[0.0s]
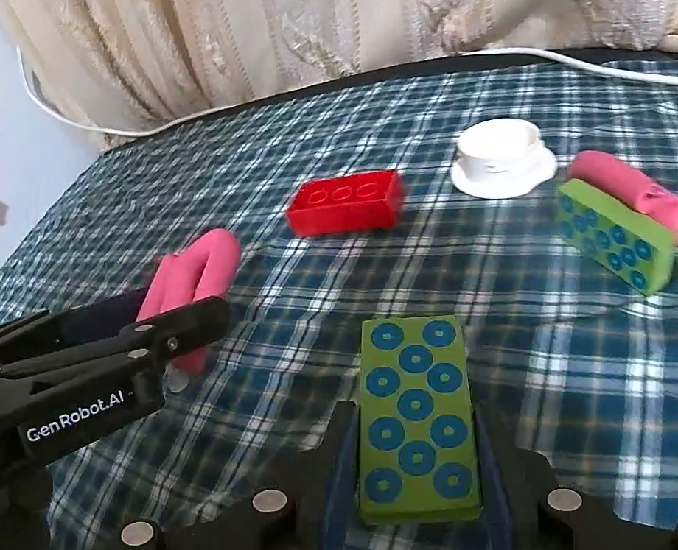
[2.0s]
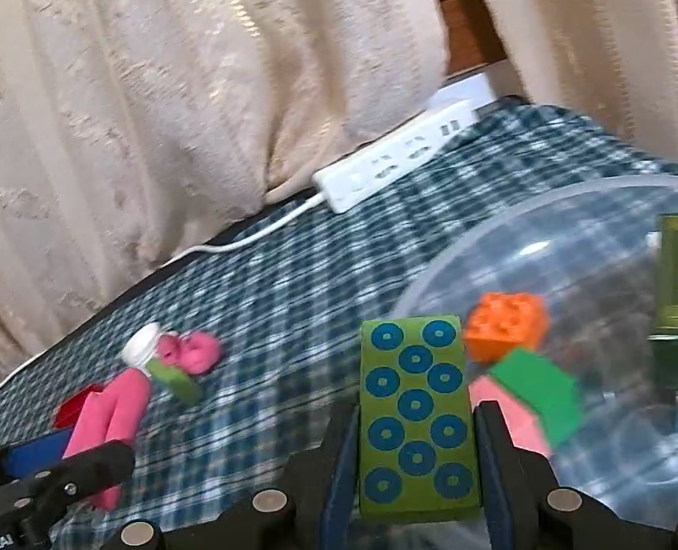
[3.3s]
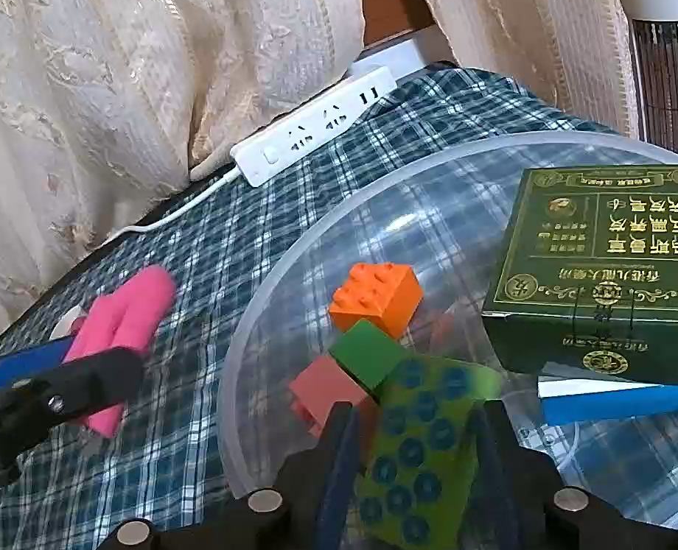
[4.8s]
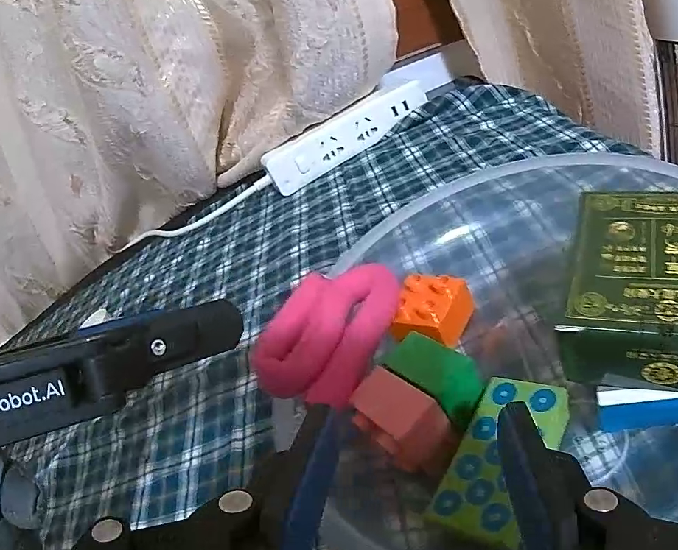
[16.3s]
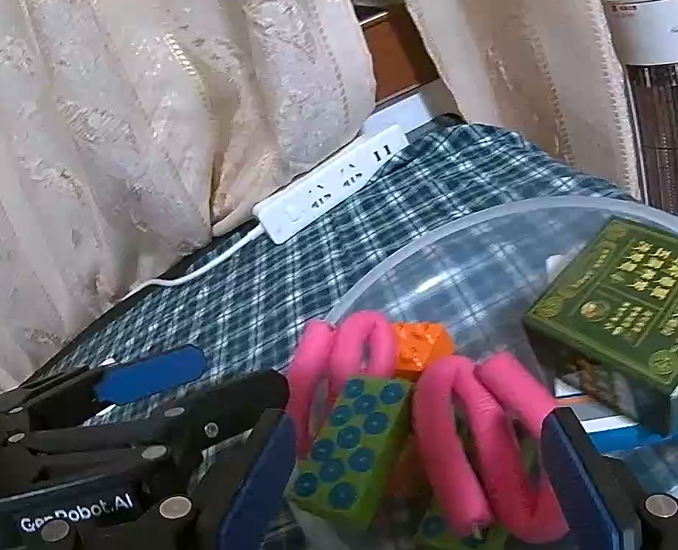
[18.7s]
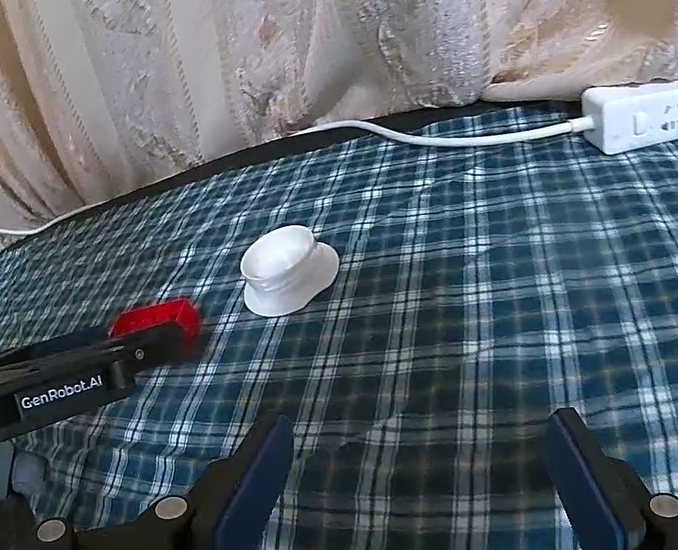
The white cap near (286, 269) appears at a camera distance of 26.2 cm.
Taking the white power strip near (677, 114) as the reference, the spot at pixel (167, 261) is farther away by 11.7 cm.
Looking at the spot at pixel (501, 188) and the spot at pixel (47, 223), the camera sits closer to the spot at pixel (501, 188).
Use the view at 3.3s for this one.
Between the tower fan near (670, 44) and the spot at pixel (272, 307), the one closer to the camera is the spot at pixel (272, 307).
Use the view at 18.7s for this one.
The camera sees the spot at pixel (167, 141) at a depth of 50.5 cm.
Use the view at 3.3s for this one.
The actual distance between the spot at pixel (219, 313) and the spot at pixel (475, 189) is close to 18.0 cm.
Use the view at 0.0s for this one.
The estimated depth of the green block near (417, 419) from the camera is 11.1 cm.
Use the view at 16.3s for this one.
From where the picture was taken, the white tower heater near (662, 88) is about 41.5 cm away.
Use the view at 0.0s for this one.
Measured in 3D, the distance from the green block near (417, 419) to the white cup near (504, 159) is 17.7 cm.
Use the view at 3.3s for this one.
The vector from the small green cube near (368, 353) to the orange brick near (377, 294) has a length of 4.6 cm.
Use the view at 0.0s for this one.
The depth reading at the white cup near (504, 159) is 23.6 cm.
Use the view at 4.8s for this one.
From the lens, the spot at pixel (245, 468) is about 20.8 cm away.
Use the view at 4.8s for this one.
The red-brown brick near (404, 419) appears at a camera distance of 14.9 cm.
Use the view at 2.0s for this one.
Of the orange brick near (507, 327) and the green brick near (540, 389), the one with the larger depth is the orange brick.
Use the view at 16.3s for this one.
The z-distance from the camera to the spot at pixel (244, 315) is 40.2 cm.
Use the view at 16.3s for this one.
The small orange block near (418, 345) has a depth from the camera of 22.7 cm.
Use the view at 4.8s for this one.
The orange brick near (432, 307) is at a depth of 20.2 cm.
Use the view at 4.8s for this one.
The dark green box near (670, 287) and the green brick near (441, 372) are 8.4 cm apart.
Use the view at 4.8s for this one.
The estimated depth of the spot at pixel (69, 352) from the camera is 10.1 cm.
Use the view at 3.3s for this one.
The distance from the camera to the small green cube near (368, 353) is 16.0 cm.
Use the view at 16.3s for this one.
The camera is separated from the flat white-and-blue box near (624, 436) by 13.1 cm.
